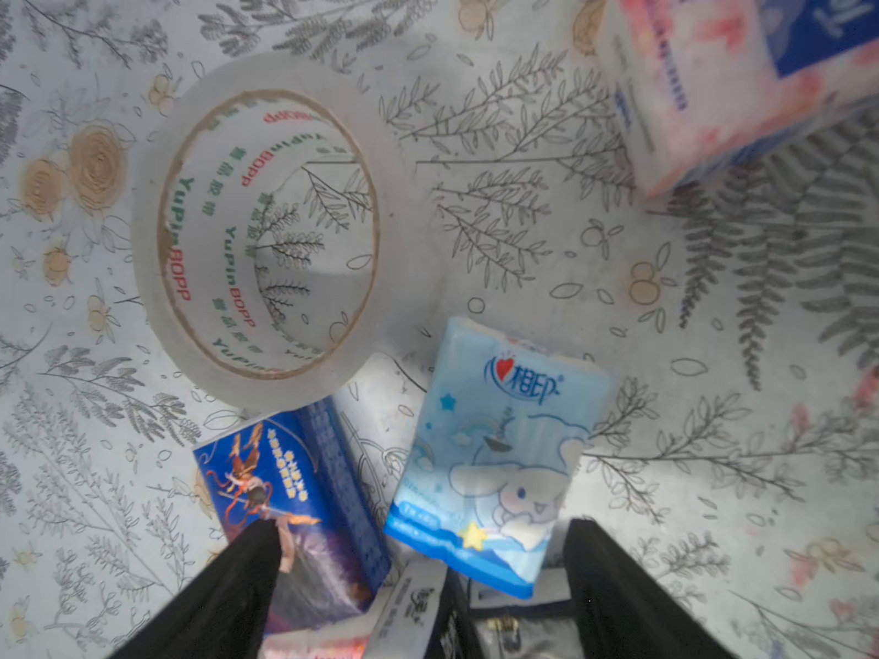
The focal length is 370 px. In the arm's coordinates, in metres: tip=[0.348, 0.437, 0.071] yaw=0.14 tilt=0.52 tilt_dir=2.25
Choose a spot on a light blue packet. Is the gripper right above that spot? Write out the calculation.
Light blue packet: at (499, 456)
Where the gripper would land: (443, 501)
Gap right in the image ≈ 0.017 m
Gap up in the image ≈ 0.015 m
Image right, in the arm's axes = (cos(yaw), sin(yaw)) = (cos(0.14), sin(0.14)) = (0.990, 0.140)
Image up, in the arm's axes = (-sin(yaw), cos(yaw)) = (-0.140, 0.990)
Move = gap right × image right + gap up × image up = 0.017 × (0.990, 0.140) + 0.015 × (-0.140, 0.990) = (0.015, 0.017) m
Target = tip + move = (0.348, 0.437) + (0.015, 0.017) = (0.363, 0.454) m
Length of the move = √(0.015² + 0.017²) = 0.023 m
Lined up (within 0.02 m)? 0.023 ≥ 0.02, so no
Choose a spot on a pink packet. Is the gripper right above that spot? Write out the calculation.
Pink packet: at (756, 85)
Where the gripper would land: (443, 501)
Gap right in the image ≈ 0.076 m
Gap up in the image ≈ 0.105 m
Image right, in the arm's axes = (cos(yaw), sin(yaw)) = (cos(0.14), sin(0.14)) = (0.990, 0.140)
Image up, in the arm's axes = (-sin(yaw), cos(yaw)) = (-0.140, 0.990)
Move = gap right × image right + gap up × image up = 0.076 × (0.990, 0.140) + 0.105 × (-0.140, 0.990) = (0.061, 0.115) m
Target = tip + move = (0.348, 0.437) + (0.061, 0.115) = (0.409, 0.552) m
Length of the move = √(0.061² + 0.115²) = 0.130 m
Lined up (within 0.02 m)? 0.130 ≥ 0.02, so no
